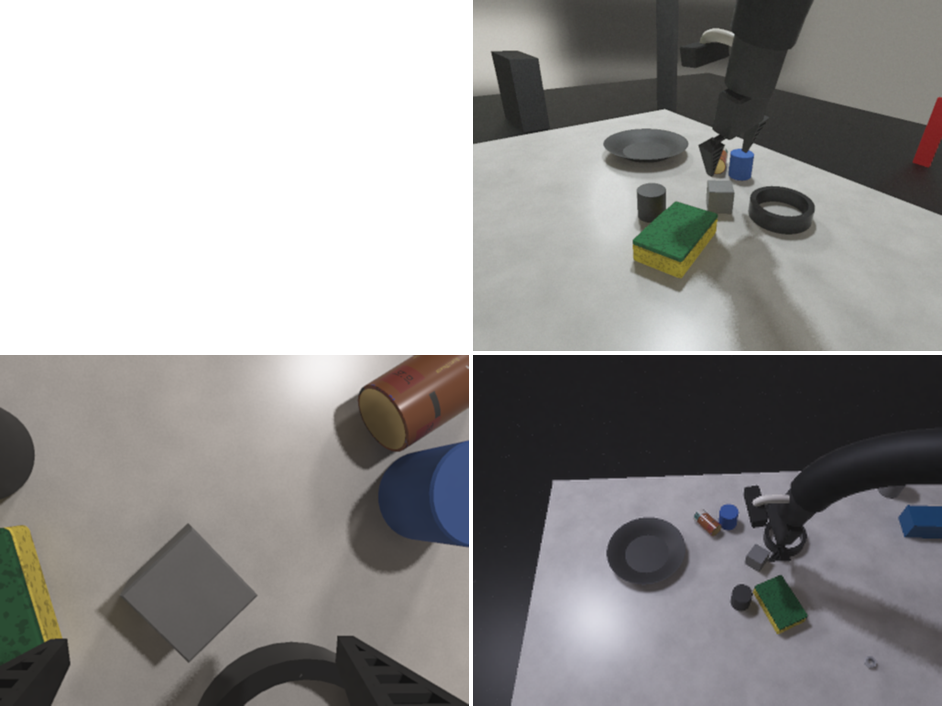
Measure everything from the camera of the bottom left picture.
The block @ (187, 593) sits 1.6 in from the gripper's fingertips.
